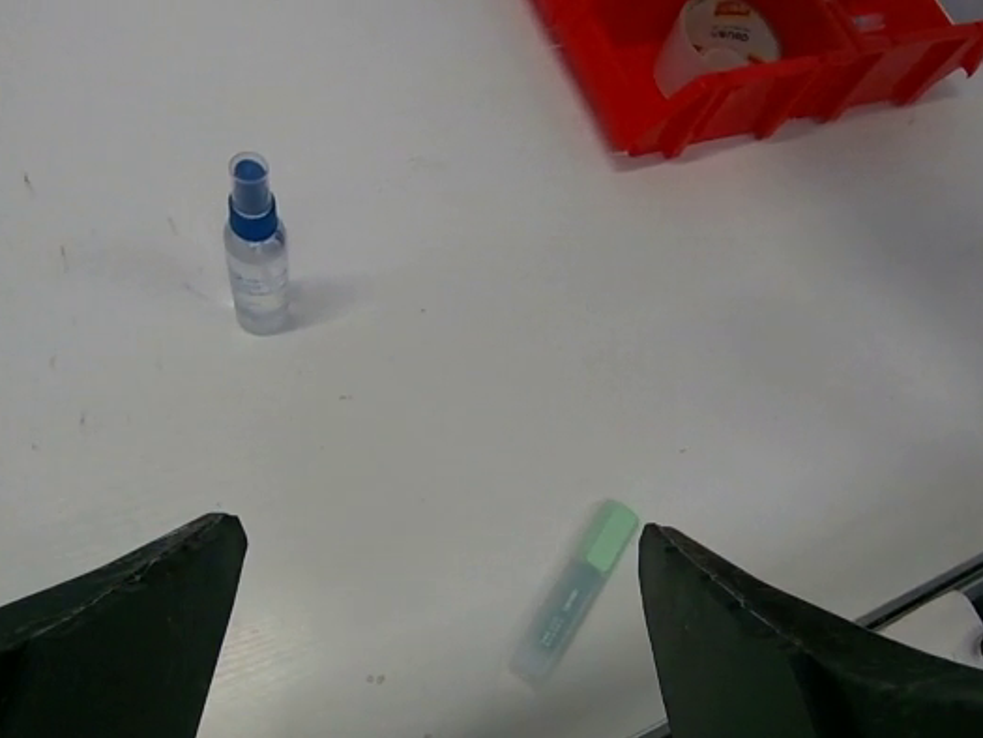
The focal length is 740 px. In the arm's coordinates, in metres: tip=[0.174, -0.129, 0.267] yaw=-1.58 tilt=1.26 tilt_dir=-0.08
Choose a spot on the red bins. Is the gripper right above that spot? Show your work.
Red bins: at (652, 113)
Going straight down, the gripper lands at: (347, 657)
Offset right in the picture ≈ 0.176 m
Offset up in the picture ≈ 0.355 m
Picture right, in the arm's axes = (cos(yaw), sin(yaw)) = (cos(-1.58), sin(-1.58)) = (-0.009, -1.000)
Picture up, in the arm's axes = (-sin(yaw), cos(yaw)) = (1.000, -0.009)
Move = offset right * picture right + offset up * picture up = 0.176 * (-0.009, -1.000) + 0.355 * (1.000, -0.009) = (0.353, -0.179) m
New position = tip + move = (0.174, -0.129) + (0.353, -0.179) = (0.527, -0.308) m
Length of the move = sqrt(0.353^2 + (-0.179)^2) = 0.396 m
Lined up (within 0.02 m)? 0.396 >= 0.02, so no
